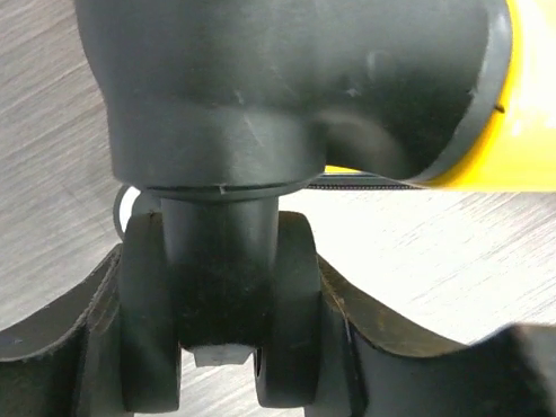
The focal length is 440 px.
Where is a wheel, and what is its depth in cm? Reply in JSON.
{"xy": [301, 316], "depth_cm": 8.8}
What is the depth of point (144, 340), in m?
0.08
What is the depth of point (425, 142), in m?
0.08
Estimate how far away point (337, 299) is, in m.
0.10
